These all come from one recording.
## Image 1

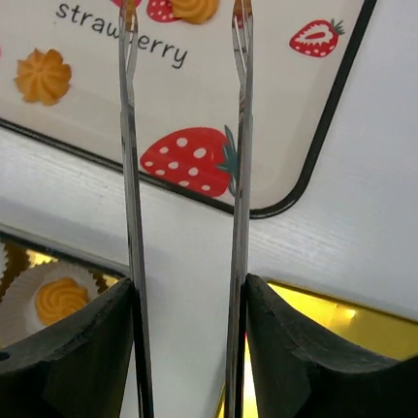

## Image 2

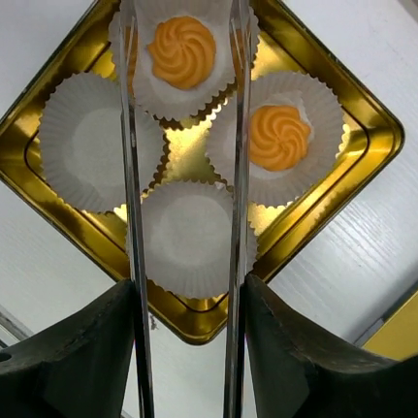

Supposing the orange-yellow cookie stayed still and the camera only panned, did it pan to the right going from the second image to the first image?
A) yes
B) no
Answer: A
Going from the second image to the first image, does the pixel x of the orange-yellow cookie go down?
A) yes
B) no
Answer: A
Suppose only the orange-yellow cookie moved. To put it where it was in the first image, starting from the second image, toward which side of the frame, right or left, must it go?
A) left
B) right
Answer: A
